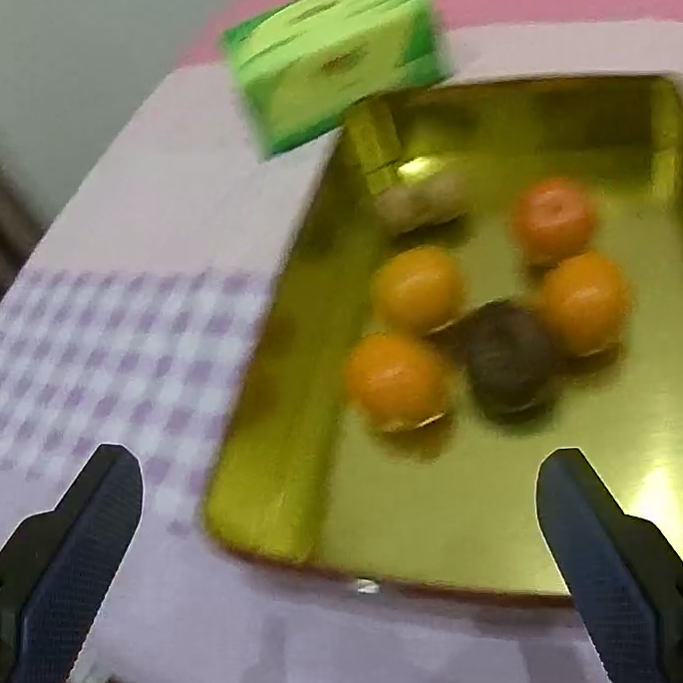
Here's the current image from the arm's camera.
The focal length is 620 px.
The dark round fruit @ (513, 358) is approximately 35mm in width.
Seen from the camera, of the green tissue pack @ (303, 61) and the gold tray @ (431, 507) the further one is the green tissue pack.
